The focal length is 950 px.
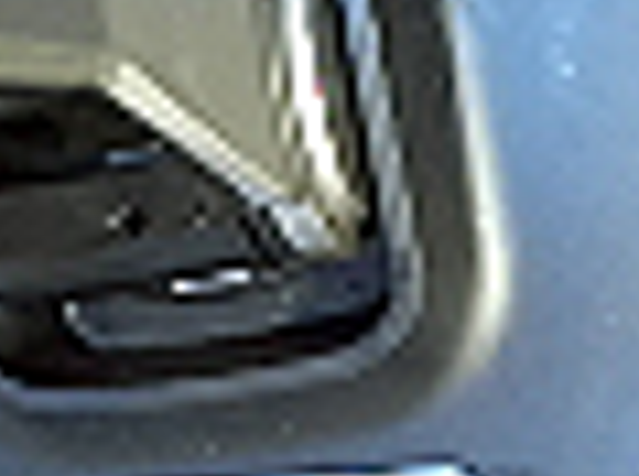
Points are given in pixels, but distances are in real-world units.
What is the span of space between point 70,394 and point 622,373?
23.6 cm

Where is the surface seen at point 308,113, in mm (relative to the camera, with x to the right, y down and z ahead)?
(-4, -44, 340)

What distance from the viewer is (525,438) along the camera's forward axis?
39.3cm

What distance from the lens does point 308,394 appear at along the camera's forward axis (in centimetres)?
41.7

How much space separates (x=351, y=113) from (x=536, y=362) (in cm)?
12.6

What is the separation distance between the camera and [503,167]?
39.6cm

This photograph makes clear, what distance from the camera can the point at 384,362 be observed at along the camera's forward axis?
1.343 feet

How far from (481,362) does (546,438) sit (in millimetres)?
40

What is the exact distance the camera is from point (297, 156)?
338 millimetres

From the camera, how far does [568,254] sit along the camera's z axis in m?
0.39

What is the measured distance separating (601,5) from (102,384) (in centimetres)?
26.3

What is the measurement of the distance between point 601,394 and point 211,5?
21.6cm

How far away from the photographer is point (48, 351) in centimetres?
45.3

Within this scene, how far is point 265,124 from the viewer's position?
1.054 feet

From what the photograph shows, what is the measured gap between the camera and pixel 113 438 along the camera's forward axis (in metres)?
0.44

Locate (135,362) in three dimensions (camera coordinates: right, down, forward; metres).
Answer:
(-0.088, 0.059, 0.442)

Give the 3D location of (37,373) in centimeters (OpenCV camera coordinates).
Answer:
(-13.4, 6.4, 43.8)

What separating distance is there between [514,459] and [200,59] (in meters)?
0.21
